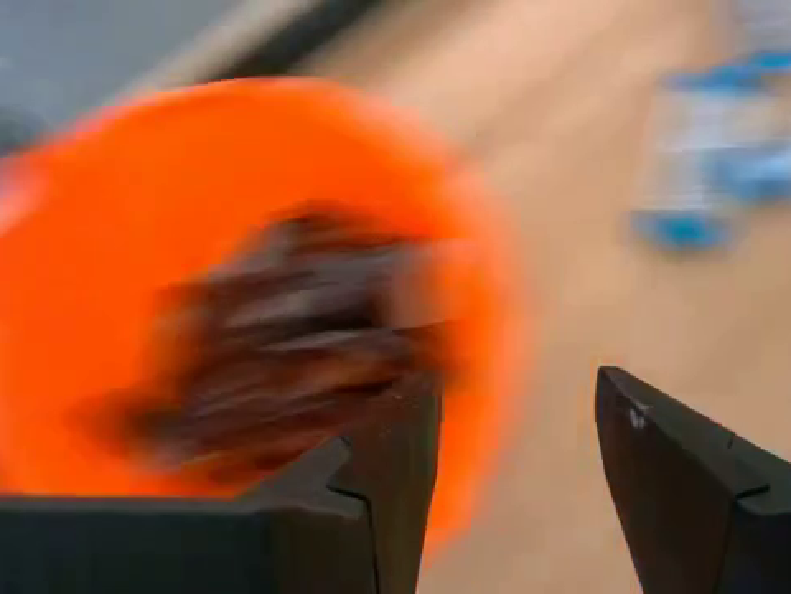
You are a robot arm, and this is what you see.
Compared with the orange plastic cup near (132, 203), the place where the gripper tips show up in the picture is lower.
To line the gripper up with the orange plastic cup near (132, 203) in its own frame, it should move 12.1 centimetres to the left and 2.7 centimetres up.
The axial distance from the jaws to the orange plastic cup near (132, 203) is 7.4 centimetres.
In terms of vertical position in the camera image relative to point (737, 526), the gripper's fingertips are further up.
